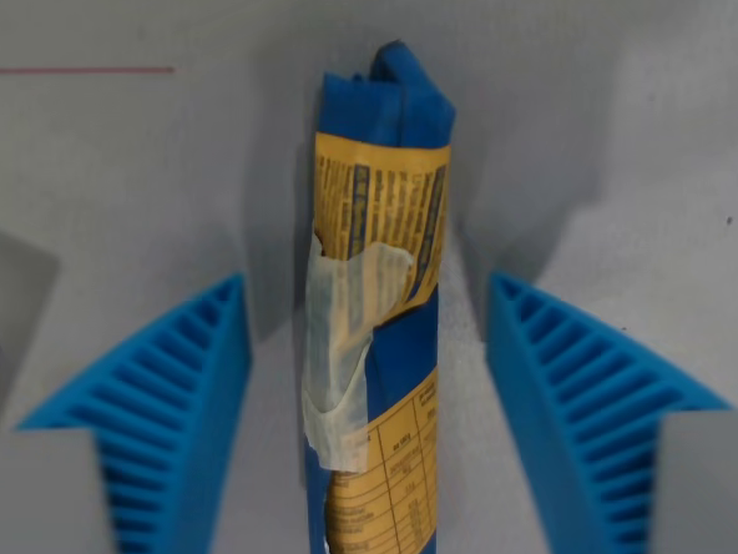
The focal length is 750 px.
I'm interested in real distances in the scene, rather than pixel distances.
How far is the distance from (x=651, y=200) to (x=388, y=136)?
8.0 centimetres

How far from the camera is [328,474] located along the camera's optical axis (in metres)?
0.183

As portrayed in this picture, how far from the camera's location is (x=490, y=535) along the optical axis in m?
0.236

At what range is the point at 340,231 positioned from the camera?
0.162 metres

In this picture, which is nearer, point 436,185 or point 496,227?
point 436,185

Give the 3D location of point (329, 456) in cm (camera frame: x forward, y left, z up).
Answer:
(18.1, 0.9, -4.3)

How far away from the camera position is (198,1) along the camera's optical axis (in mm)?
174

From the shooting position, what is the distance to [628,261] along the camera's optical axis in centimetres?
19.9

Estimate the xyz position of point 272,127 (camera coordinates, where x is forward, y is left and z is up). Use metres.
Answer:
(0.185, 0.024, 0.036)

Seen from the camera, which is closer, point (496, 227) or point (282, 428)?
point (496, 227)

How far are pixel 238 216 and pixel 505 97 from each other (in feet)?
0.238

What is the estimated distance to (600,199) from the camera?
0.192 meters

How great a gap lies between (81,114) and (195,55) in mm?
32

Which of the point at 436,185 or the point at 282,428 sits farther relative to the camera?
the point at 282,428

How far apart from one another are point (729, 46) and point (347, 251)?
0.102 m

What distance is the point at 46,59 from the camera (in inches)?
7.02

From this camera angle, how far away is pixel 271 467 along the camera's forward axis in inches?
8.87

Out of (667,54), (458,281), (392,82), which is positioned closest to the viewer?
(392,82)

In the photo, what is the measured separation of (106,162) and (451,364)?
0.106m

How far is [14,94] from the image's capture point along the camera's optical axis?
0.595 feet

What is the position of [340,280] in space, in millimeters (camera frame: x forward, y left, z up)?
(164, 6, -1)

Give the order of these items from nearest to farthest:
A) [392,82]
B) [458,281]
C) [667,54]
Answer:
[392,82] < [667,54] < [458,281]
